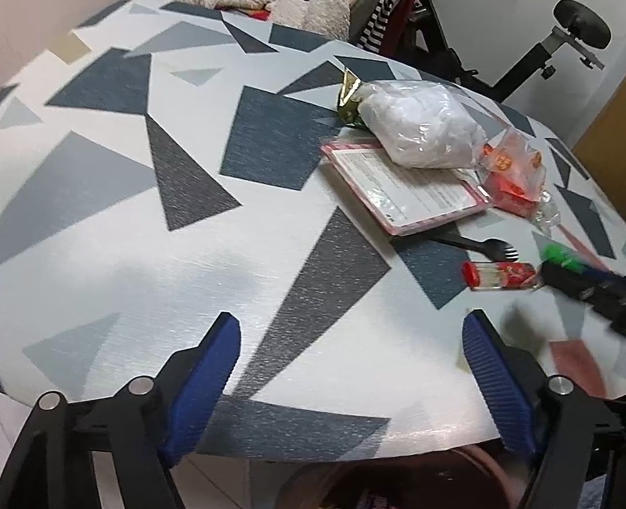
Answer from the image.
What's the as-the-crow-flies distance from the point at (144, 297) to the exercise bike @ (552, 47) (mm)?
=> 1185 mm
What's the as-the-crow-flies distance from the black plastic spoon @ (478, 245) to the patterned table @ (123, 184) (mm)?
=> 287 mm
What's the as-the-crow-flies distance from the small red packet @ (501, 275) to the white plastic bag @ (423, 124) (mm)?
=> 142 mm
What's the as-the-crow-flies distance from the gold wrapper @ (349, 98) to the point at (152, 335) (mm)?
=> 268 mm
What's the as-the-crow-flies distance from the point at (91, 84) to the pink-edged card @ (403, 190) (mm)?
=> 317 mm
